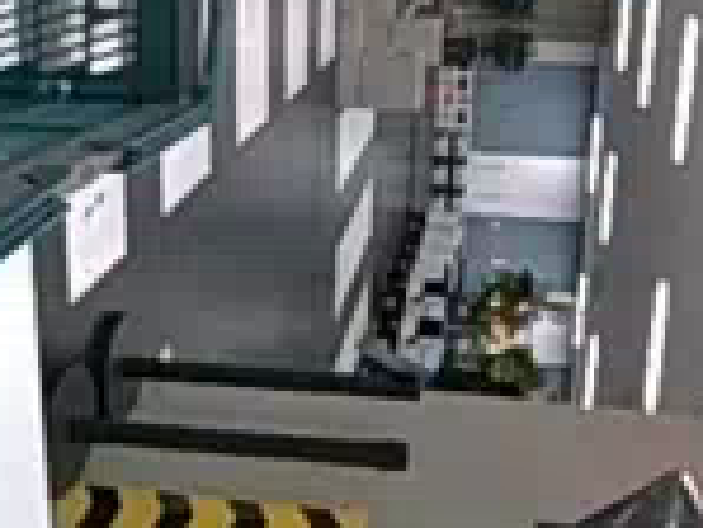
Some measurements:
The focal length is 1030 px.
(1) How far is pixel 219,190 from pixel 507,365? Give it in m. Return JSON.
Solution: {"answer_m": 7.02}
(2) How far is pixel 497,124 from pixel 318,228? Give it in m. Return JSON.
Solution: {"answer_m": 5.82}
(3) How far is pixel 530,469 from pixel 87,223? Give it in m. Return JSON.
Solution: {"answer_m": 1.39}
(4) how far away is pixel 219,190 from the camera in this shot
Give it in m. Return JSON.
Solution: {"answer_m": 3.99}
